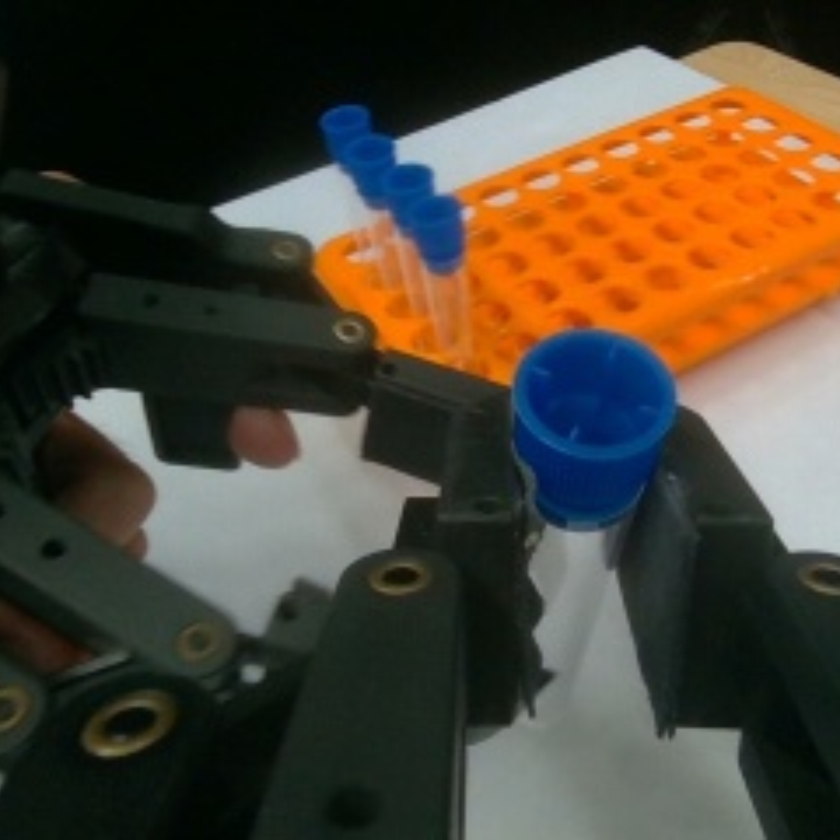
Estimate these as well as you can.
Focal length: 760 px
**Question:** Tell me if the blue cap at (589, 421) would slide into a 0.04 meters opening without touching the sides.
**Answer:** Yep

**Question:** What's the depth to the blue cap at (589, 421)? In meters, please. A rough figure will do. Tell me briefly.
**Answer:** The blue cap at (589, 421) appears at a camera distance of 0.09 meters.

